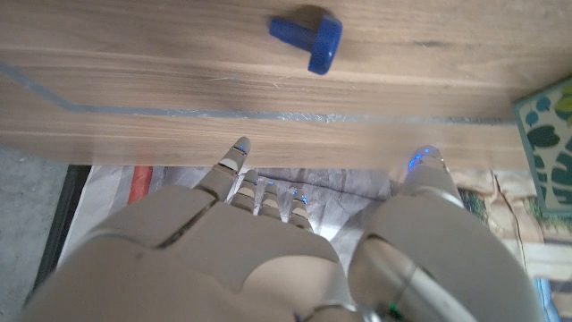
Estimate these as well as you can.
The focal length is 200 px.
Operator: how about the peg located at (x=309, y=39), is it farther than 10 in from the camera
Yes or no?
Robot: No.
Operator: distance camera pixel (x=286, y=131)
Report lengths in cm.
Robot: Looks like 31.3 cm.
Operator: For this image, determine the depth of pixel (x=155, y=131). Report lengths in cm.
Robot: About 30.4 cm from the camera.
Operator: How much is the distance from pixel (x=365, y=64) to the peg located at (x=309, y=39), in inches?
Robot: About 2.7 in.
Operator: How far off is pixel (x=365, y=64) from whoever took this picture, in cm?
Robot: 18.4 cm from the camera.
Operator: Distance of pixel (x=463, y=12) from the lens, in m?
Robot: Its depth is about 0.139 m.
